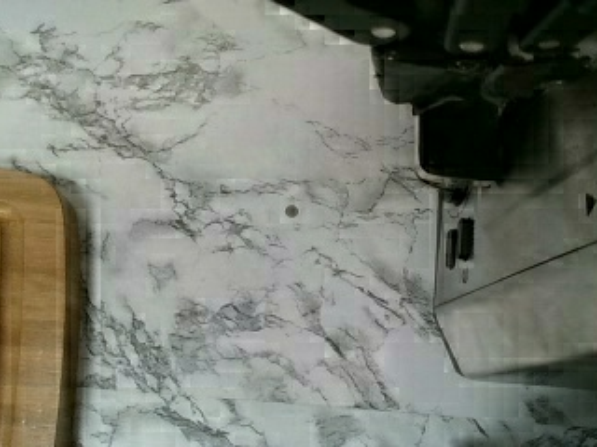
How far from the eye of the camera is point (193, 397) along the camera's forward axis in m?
0.25

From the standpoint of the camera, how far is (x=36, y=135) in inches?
10.93

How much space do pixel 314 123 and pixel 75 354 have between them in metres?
0.15

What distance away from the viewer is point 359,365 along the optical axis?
0.26m

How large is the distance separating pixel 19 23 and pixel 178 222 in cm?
12.9

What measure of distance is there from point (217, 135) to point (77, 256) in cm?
8.4

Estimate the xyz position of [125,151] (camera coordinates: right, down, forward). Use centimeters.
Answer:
(-8.1, -3.4, 27.8)

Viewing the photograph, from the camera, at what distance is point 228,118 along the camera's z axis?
286mm

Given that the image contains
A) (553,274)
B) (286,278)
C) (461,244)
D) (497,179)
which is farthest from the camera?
(286,278)

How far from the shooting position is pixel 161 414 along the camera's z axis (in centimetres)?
24.7

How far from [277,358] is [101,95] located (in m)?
0.15

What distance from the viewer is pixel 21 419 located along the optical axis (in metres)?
0.23

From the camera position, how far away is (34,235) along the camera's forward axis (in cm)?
24.5

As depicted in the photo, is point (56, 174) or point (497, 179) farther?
point (56, 174)

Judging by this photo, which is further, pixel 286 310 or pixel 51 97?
pixel 51 97

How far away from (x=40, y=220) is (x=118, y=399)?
81 mm

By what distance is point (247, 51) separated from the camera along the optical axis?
0.30 m

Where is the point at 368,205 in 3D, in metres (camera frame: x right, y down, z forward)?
(0.034, -0.009, 0.278)

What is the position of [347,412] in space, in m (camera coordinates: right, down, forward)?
(0.022, 0.083, 0.252)

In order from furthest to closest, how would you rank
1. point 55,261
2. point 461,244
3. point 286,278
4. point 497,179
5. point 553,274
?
point 286,278, point 55,261, point 461,244, point 497,179, point 553,274

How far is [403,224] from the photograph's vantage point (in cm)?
27.7

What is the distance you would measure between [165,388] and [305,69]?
16.7 cm

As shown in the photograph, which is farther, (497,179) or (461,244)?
(461,244)
